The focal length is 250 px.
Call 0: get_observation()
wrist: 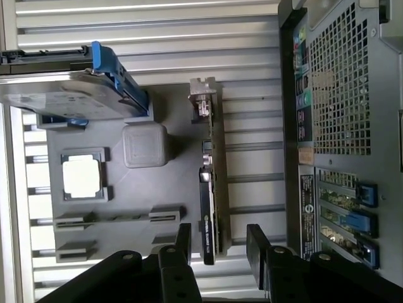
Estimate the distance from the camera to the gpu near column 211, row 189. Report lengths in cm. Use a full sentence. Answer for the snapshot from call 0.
Along the camera's viewing axis, the gpu near column 211, row 189 is 23.1 cm out.

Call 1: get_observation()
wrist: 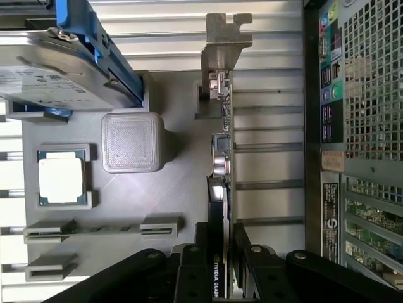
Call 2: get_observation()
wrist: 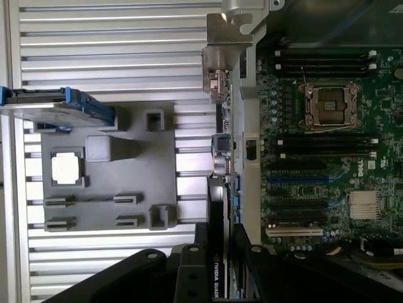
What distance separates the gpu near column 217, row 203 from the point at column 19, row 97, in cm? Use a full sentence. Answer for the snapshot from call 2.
From the gpu near column 217, row 203 to the point at column 19, row 97 it is 24.2 cm.

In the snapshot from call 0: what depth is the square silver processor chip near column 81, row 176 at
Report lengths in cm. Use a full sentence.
Looking through the camera, the square silver processor chip near column 81, row 176 is about 28.9 cm away.

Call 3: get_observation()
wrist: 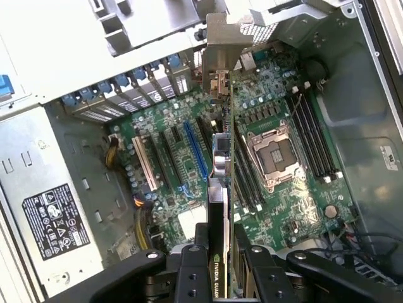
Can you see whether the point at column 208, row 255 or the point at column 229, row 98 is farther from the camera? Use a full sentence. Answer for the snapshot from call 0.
Comparing how far the point at column 208, row 255 and the point at column 229, row 98 are from the camera, the farther is the point at column 229, row 98.

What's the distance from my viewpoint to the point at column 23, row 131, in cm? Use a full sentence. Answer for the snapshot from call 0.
Looking through the camera, the point at column 23, row 131 is about 30.9 cm away.

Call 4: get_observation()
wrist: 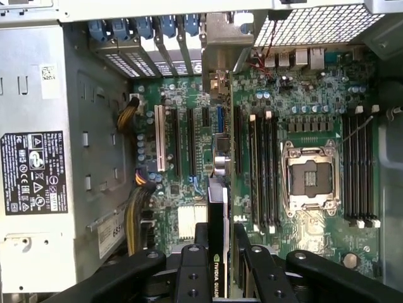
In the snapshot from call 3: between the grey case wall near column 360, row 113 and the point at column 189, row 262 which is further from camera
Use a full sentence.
Comparing the grey case wall near column 360, row 113 with the point at column 189, row 262, the object at greater depth is the grey case wall near column 360, row 113.

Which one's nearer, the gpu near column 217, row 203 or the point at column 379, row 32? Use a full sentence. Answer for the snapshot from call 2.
The nearer to the camera, of the gpu near column 217, row 203 and the point at column 379, row 32, is the gpu near column 217, row 203.

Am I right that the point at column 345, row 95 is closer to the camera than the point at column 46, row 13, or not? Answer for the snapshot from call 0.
yes

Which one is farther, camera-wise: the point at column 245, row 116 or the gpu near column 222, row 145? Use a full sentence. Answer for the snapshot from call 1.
In terms of distance to the camera, between the point at column 245, row 116 and the gpu near column 222, row 145 the larger belongs to the point at column 245, row 116.

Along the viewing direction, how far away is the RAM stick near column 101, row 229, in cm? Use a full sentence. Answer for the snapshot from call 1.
In camera coordinates, the RAM stick near column 101, row 229 has a depth of 25.2 cm.

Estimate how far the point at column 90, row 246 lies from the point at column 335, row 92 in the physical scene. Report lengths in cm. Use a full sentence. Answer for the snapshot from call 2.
The vector from the point at column 335, row 92 to the point at column 90, row 246 has a length of 47.0 cm.

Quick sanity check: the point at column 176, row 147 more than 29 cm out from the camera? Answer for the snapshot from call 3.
yes

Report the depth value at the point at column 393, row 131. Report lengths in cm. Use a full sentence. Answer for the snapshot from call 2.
Along the camera's viewing axis, the point at column 393, row 131 is 39.6 cm out.

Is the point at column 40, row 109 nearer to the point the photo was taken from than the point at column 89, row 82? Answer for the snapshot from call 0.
no

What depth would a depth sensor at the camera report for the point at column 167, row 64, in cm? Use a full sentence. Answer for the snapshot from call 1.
The point at column 167, row 64 appears at a camera distance of 26.1 cm.

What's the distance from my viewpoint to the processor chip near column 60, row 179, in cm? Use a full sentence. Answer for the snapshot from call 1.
The camera sees the processor chip near column 60, row 179 at a depth of 24.0 cm.

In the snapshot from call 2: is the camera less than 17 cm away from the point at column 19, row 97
no

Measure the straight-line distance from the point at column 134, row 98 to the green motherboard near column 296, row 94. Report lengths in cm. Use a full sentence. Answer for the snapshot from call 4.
The vector from the point at column 134, row 98 to the green motherboard near column 296, row 94 has a length of 20.6 cm.

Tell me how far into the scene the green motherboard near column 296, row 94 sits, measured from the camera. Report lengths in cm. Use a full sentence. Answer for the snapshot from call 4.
The green motherboard near column 296, row 94 sits 32.7 cm from the camera.

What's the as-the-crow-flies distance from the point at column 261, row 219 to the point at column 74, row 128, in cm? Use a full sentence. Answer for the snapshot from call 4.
distance from the point at column 261, row 219 to the point at column 74, row 128 is roughly 25.0 cm

